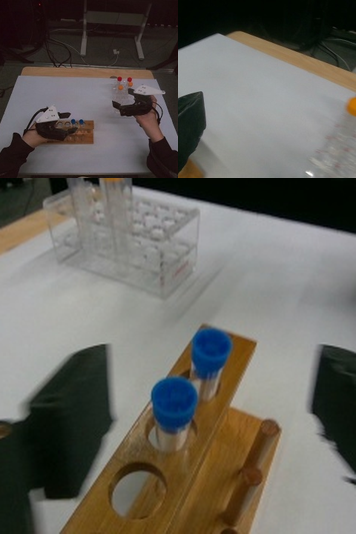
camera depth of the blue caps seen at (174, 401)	0.11 m
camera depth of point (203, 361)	0.13 m
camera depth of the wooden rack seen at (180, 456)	0.14 m
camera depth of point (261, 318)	0.34 m
